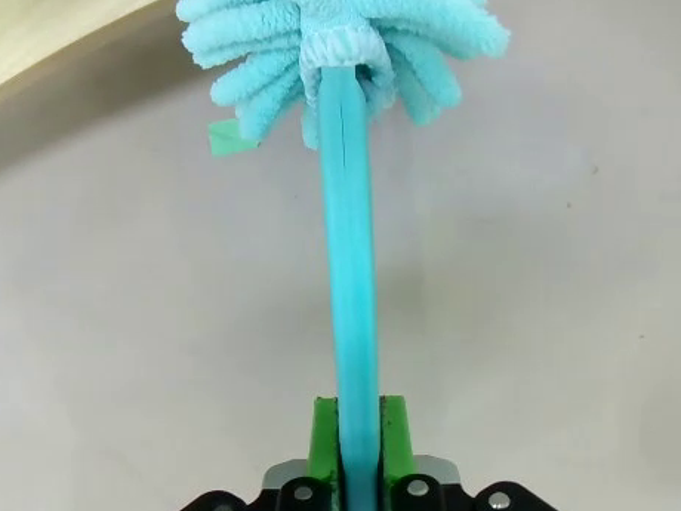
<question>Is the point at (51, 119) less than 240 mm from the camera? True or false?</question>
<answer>False</answer>
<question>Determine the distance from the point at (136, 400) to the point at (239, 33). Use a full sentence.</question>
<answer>From the point at (136, 400) to the point at (239, 33) it is 315 mm.</answer>
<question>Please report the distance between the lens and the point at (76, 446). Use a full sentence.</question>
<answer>Relative to the camera, the point at (76, 446) sits at a depth of 381 mm.</answer>
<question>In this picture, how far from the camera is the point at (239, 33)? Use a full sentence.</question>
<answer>The point at (239, 33) sits 119 mm from the camera.</answer>
